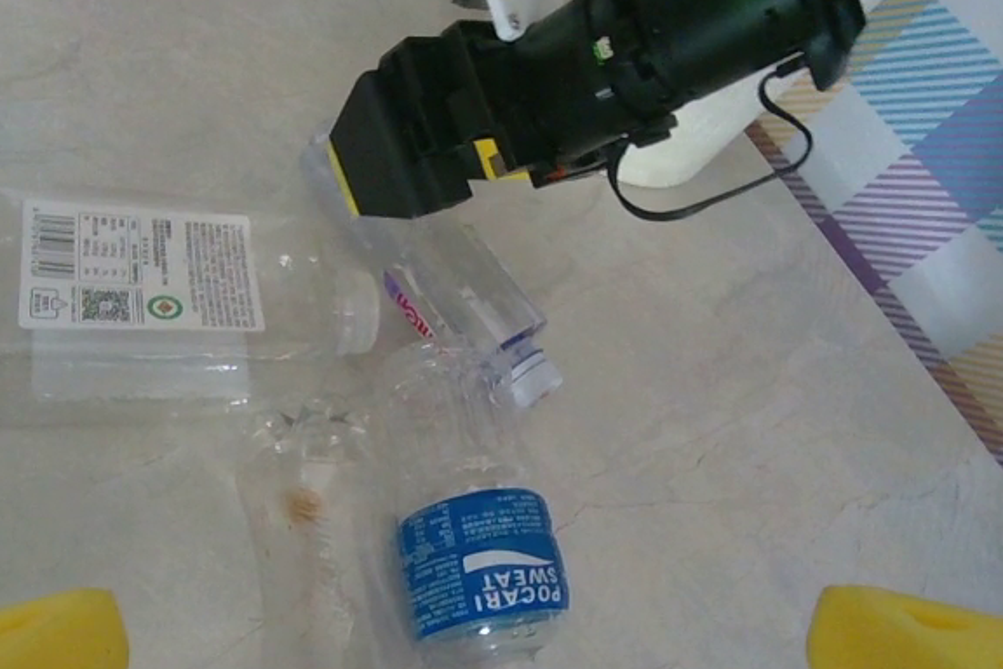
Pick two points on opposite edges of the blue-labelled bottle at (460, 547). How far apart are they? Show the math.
Physical size ≈ 5.9 cm
Endpoints: (400, 559), (551, 530)
Size in pixels = sqrt((551 - 400)^2 + (559 - 530)^2) = 154 px
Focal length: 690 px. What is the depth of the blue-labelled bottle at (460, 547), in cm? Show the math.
Distance from the camera = focal length * physical size / size in pixels = 690 * 5.9 / 154 = 26.4 cm
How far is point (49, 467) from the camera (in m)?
0.260
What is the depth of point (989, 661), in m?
0.068
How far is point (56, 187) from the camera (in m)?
0.323
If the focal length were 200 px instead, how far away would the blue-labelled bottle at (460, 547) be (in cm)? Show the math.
Distance from the camera = focal length * physical size / size in pixels = 200 * 5.9 / 154 = 7.7 cm
